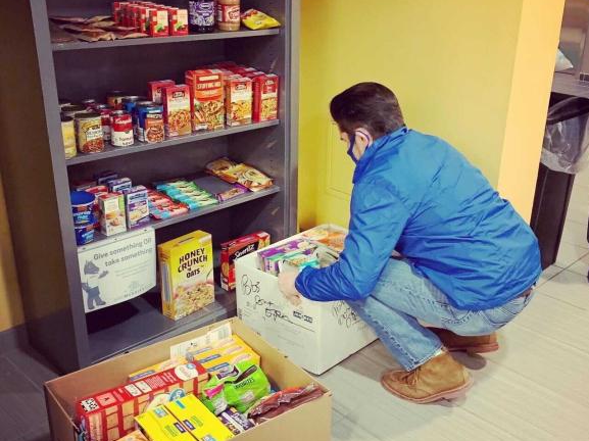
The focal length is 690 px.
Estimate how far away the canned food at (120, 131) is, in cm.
228.5
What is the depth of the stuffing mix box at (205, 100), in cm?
253.7
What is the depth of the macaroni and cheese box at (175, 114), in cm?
245.1
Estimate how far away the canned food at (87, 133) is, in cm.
220.1
